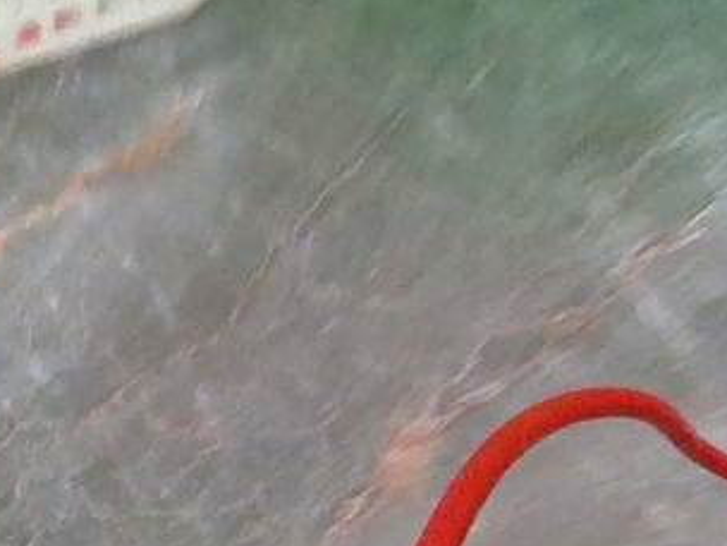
Euclidean point <611, 274>–point <567, 386> (cm): 2.8
additional distance point <237, 77> beyond point <529, 504> (cm): 5.3
distance camera to point <637, 209> (cm): 21.4
viewer distance to point <87, 540> (cm): 18.9
point <567, 386> camera range (cm): 19.6
Euclidean point <87, 540>–point <29, 161> (cm): 9.6
